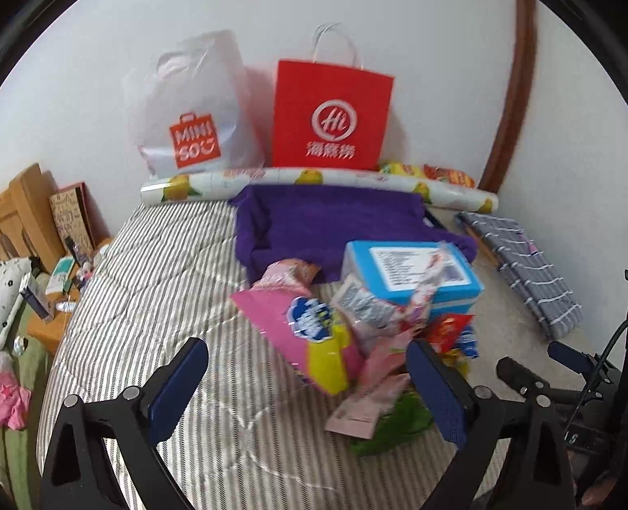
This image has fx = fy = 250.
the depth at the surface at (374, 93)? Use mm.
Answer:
Approximately 399 mm.
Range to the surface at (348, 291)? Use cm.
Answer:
The surface at (348, 291) sits about 23.0 cm away.
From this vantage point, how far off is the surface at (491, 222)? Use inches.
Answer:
Maybe 18.3 in.
